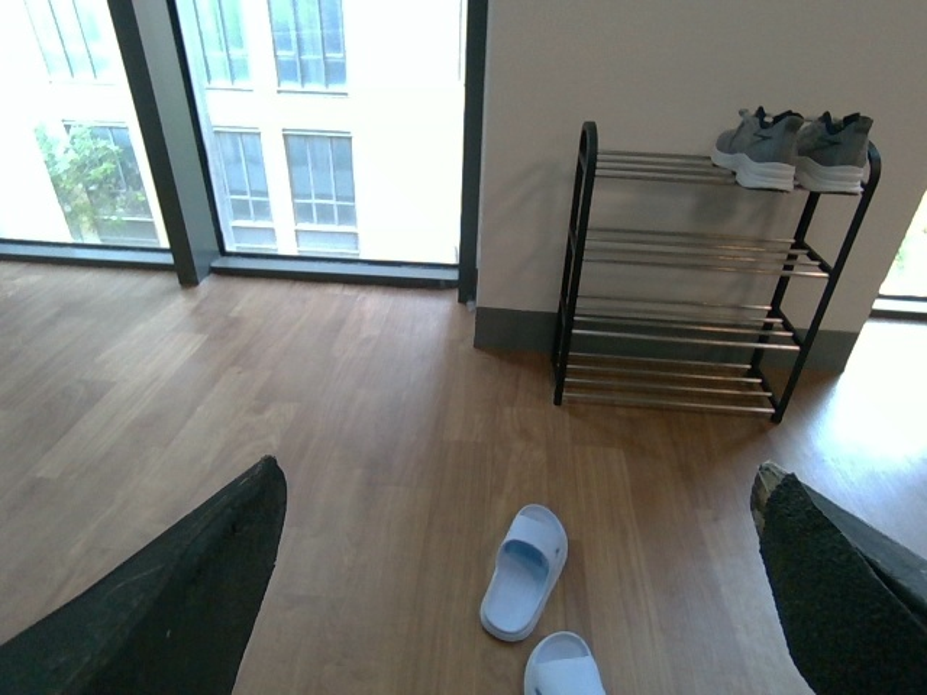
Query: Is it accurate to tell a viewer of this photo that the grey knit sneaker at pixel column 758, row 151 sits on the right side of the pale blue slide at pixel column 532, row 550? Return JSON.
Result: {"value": "yes"}
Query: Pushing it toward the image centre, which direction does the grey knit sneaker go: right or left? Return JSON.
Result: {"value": "left"}
